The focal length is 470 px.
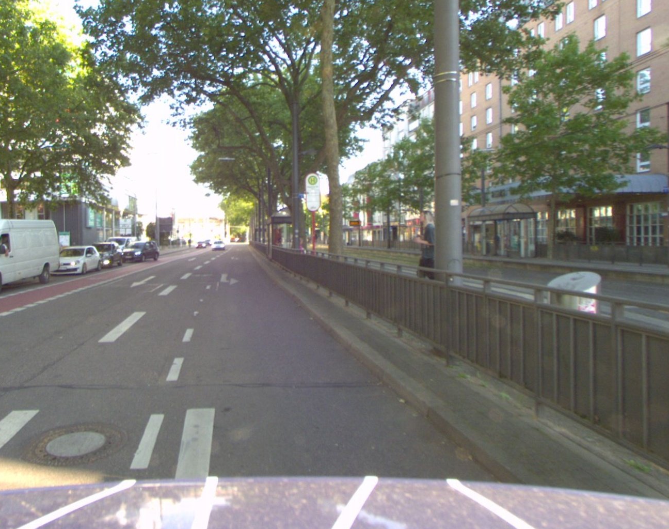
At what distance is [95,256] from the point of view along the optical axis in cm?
2296

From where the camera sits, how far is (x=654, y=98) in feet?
127

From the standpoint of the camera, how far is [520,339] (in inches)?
163

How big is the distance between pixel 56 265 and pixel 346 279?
14156mm

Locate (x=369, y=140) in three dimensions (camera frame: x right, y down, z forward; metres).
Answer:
(2.60, -11.52, 45.58)

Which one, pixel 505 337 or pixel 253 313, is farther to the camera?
pixel 253 313

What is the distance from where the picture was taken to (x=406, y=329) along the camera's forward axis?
6482mm

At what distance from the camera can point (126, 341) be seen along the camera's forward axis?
7261mm

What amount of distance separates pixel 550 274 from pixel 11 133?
90.0 feet

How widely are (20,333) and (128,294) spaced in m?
6.21

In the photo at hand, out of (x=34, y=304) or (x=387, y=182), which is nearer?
(x=34, y=304)

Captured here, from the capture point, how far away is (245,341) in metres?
7.56

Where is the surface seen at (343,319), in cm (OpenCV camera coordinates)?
(4, 99, 896)

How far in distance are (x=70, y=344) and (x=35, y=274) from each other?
1081cm

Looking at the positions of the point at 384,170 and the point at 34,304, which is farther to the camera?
the point at 384,170

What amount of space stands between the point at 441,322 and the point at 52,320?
8.07m

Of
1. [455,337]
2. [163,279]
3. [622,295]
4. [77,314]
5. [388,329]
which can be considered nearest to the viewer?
[455,337]

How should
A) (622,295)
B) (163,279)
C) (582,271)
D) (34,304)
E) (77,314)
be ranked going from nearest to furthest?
1. (77,314)
2. (34,304)
3. (622,295)
4. (163,279)
5. (582,271)

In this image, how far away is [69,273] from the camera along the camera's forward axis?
20424mm

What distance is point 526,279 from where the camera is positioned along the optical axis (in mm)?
20594

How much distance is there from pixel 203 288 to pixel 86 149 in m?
16.8

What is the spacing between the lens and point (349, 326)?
27.2ft

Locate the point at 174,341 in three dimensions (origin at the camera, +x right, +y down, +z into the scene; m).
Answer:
(-2.66, 1.27, 7.40)
